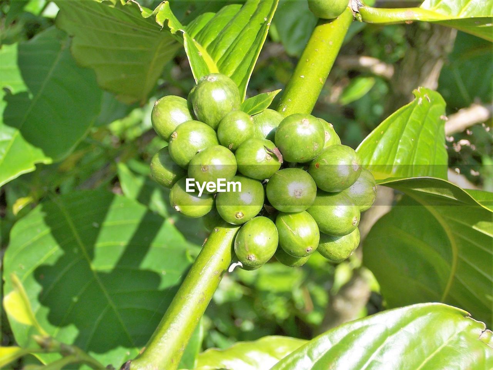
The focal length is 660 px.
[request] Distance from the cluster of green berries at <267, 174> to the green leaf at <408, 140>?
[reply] 9.5 cm
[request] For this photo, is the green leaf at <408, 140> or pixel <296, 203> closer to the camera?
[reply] pixel <296, 203>
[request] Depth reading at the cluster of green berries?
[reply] 23.3 cm
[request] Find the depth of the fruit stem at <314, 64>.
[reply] 26.4 cm
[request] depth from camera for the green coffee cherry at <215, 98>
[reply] 23.7 cm
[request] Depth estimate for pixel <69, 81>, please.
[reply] 37.8 cm
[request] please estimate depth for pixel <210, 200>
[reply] 23.8 cm
